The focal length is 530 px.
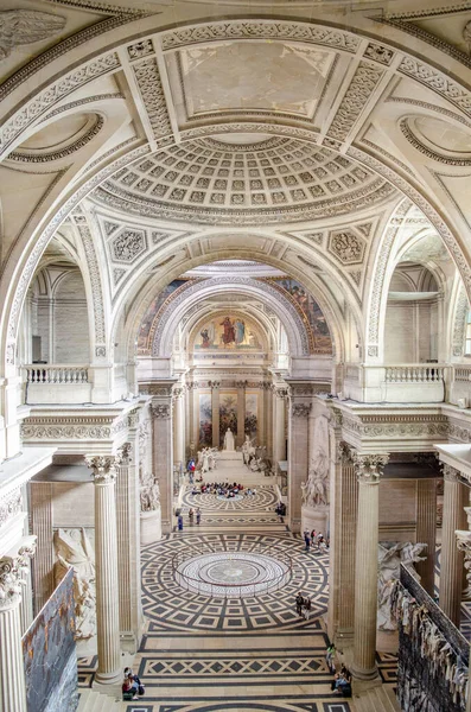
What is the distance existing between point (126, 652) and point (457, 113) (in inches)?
661

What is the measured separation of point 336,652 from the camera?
1661 centimetres

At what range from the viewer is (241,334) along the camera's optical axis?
48.0 metres

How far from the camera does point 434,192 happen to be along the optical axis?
9.38 m

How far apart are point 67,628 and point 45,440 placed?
14.9ft

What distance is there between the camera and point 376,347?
15.1m

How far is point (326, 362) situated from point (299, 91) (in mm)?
19091

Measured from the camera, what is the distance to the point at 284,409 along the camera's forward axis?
37375 mm

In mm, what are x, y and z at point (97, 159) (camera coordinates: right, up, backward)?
(-2367, 3378, -9195)

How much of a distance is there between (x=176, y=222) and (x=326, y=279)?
5.55 meters

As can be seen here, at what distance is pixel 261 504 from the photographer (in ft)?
108

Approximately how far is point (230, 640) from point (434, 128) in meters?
16.5

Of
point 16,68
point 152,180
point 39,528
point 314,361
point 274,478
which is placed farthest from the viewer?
point 274,478

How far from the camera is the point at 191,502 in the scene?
111 ft

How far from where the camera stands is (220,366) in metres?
47.1

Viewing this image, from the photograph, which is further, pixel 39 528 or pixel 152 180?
pixel 39 528

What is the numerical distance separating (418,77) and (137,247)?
32.7 feet

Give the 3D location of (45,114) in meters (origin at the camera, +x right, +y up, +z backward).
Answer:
(-2.43, 3.09, -6.84)

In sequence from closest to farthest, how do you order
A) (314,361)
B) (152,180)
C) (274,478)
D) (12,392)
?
(12,392), (152,180), (314,361), (274,478)

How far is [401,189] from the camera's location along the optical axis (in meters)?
10.0

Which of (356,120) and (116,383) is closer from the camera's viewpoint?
(356,120)

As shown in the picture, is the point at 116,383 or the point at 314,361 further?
the point at 314,361

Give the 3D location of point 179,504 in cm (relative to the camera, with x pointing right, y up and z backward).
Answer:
(-346, -924, -3316)
